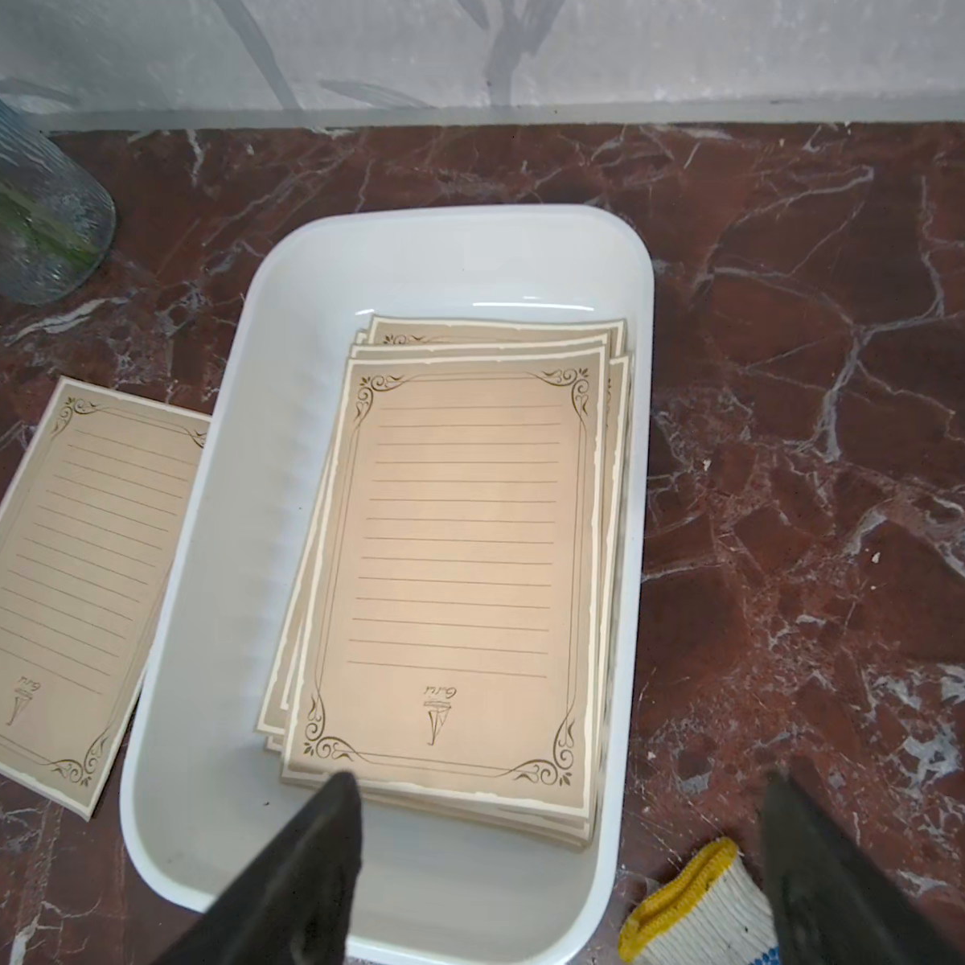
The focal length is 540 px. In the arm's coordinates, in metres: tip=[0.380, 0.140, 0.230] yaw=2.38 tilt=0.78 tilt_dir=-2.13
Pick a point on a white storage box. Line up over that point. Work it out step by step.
White storage box: at (469, 893)
Spot straight below the gripper: (625, 718)
Error right in the picture ≈ -0.081 m
Error up in the picture ≈ -0.079 m
Picture right, in the arm's axes = (cos(yaw), sin(yaw)) = (cos(2.38), sin(2.38)) = (-0.724, 0.690)
Picture up, in the arm's axes = (-sin(yaw), cos(yaw)) = (-0.690, -0.724)
Move = error right * picture right + error up * picture up = -0.081 * (-0.724, 0.690) + (-0.079) * (-0.690, -0.724) = (0.113, 0.001) m
Target = tip + move = (0.380, 0.140) + (0.113, 0.001) = (0.493, 0.141) m
Length of the move = sqrt(0.113^2 + 0.001^2) = 0.113 m
Already lined up (within 0.02 m)? 0.113 >= 0.02, so no
